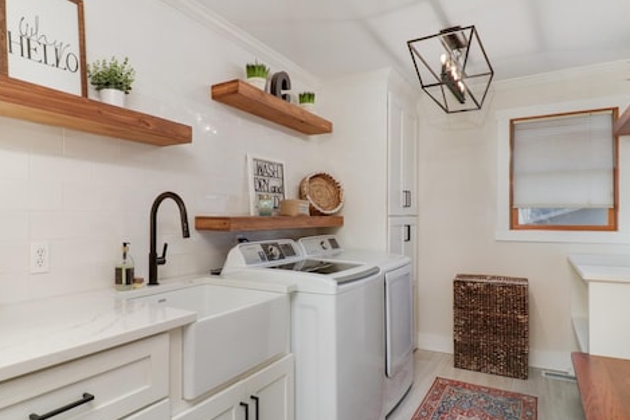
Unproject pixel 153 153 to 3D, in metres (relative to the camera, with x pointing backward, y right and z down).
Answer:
(-2.02, -0.80, -0.28)

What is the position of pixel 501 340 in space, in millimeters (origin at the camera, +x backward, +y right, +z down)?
(-3236, 1437, 1014)

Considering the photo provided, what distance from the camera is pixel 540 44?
2.96 meters

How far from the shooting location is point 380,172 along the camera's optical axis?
3.31 m

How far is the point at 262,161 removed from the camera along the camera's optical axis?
110 inches

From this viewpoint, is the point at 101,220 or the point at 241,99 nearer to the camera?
the point at 101,220

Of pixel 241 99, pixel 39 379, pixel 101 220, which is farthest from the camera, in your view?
pixel 241 99

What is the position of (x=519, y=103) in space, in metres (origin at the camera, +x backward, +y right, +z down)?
(-3.64, 1.71, -0.89)

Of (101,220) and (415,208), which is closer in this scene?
(101,220)

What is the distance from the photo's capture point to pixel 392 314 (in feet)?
8.14

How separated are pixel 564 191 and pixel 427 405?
6.82ft

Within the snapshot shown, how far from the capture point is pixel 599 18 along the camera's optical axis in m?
2.61

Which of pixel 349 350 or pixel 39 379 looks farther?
pixel 349 350

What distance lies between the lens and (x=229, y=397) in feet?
4.87

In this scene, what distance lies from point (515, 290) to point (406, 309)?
1047 millimetres

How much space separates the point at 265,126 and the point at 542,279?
257 cm

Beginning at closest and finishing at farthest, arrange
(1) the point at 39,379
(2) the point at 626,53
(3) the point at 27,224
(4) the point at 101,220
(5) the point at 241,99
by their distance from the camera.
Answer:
(1) the point at 39,379 < (3) the point at 27,224 < (4) the point at 101,220 < (5) the point at 241,99 < (2) the point at 626,53

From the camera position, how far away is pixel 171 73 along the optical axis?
214cm

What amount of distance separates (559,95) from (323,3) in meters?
2.28

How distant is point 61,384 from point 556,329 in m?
3.63

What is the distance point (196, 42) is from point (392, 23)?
1169 mm

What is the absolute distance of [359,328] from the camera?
2073 mm

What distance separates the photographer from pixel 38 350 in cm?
93
